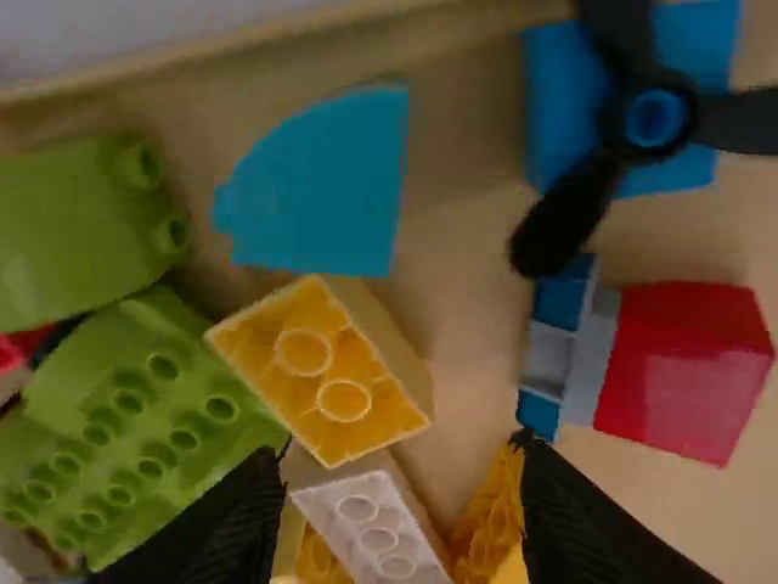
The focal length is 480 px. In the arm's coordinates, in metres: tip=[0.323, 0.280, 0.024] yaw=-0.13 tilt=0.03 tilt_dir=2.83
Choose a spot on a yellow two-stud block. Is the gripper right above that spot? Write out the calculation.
Yellow two-stud block: pixel (343, 380)
Going straight down, the gripper lands at: (403, 398)
Error right in the image ≈ -0.014 m
Error up in the image ≈ 0.006 m
Image right, in the arm's axes = (cos(yaw), sin(yaw)) = (cos(-0.13), sin(-0.13)) = (0.992, -0.130)
Image up, in the arm's axes = (-sin(yaw), cos(yaw)) = (0.130, 0.992)
Move = error right · image right + error up · image up = -0.014 · (0.992, -0.130) + 0.006 · (0.130, 0.992) = (-0.013, 0.008) m
Goal = tip + move = (0.323, 0.280) + (-0.013, 0.008) = (0.310, 0.288) m
Distance to move = √((-0.013)² + 0.008²) = 0.015 m
Lined up (within 0.02 m)? 0.015 < 0.02, so yes
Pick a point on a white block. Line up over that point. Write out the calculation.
White block: pixel (371, 517)
Going straight down, the gripper lands at: (403, 398)
Error right in the image ≈ -0.011 m
Error up in the image ≈ -0.056 m
Image right, in the arm's axes = (cos(yaw), sin(yaw)) = (cos(-0.13), sin(-0.13)) = (0.992, -0.130)
Image up, in the arm's axes = (-sin(yaw), cos(yaw)) = (0.130, 0.992)
Move = error right · image right + error up · image up = -0.011 · (0.992, -0.130) + (-0.056) · (0.130, 0.992) = (-0.018, -0.054) m
Goal = tip + move = (0.323, 0.280) + (-0.018, -0.054) = (0.305, 0.226) m
Distance to move = √((-0.018)² + (-0.054)²) = 0.057 m
Lined up to begin with (within 0.02 m)? 0.057 ≥ 0.02, so no
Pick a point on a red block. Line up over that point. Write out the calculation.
Red block: pixel (681, 371)
Going straight down, the gripper lands at: (403, 398)
Error right in the image ≈ 0.061 m
Error up in the image ≈ 0.012 m
Image right, in the arm's axes = (cos(yaw), sin(yaw)) = (cos(-0.13), sin(-0.13)) = (0.992, -0.130)
Image up, in the arm's axes = (-sin(yaw), cos(yaw)) = (0.130, 0.992)
Move = error right · image right + error up · image up = 0.061 · (0.992, -0.130) + 0.012 · (0.130, 0.992) = (0.062, 0.004) m
Goal = tip + move = (0.323, 0.280) + (0.062, 0.004) = (0.385, 0.284) m
Distance to move = √(0.062² + 0.004²) = 0.062 m
Lined up to begin with (within 0.02 m)? 0.062 ≥ 0.02, so no
